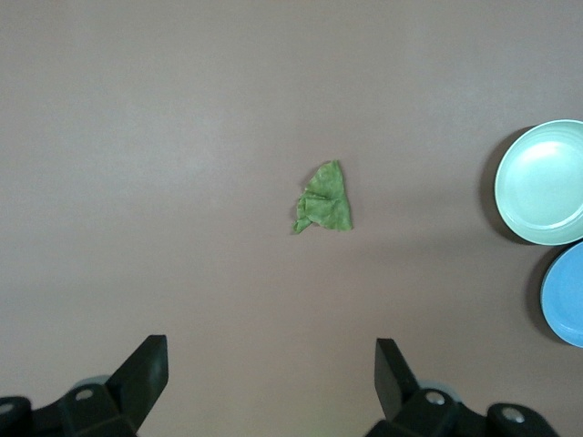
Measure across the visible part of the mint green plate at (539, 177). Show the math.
Real size ≈ 18.5 cm
Edges: (538, 126), (538, 243)
Apparent size = 243 − 126 = 117 px
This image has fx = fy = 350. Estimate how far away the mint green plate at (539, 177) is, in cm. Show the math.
Depth = focal length × real size ÷ apparent size = 350 × 18.5 ÷ 117 = 55.3 cm
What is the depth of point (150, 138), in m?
0.566
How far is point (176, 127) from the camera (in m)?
0.564
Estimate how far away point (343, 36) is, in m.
0.543
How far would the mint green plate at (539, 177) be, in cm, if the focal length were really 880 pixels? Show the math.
Depth = focal length × real size ÷ apparent size = 880 × 18.5 ÷ 117 = 139.1 cm
